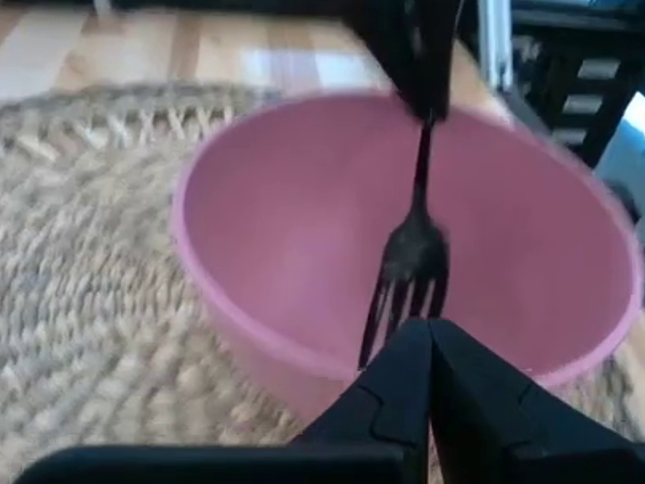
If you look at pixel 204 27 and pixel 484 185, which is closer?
pixel 484 185

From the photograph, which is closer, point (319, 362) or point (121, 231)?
point (319, 362)

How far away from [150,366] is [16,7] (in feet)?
1.278

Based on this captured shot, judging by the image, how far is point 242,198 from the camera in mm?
219

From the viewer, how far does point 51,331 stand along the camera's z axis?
0.219m

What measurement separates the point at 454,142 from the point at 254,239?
9.7 cm

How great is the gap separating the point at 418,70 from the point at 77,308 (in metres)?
0.169

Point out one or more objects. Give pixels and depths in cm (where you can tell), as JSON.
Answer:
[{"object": "fork", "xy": [411, 258]}, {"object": "bowl", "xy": [285, 234], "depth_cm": 23.6}]

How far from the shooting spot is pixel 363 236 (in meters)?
0.245

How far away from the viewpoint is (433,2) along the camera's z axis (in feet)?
0.558

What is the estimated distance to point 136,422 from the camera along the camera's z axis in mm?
193

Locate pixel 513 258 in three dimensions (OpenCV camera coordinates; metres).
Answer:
(0.082, 0.007, 0.212)

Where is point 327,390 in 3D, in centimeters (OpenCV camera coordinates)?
(0.2, 3.9, 13.6)

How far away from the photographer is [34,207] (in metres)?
0.271

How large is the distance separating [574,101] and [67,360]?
540mm

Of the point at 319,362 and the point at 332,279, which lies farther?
the point at 332,279

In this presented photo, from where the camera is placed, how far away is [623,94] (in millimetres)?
541

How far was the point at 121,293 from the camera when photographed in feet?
0.772
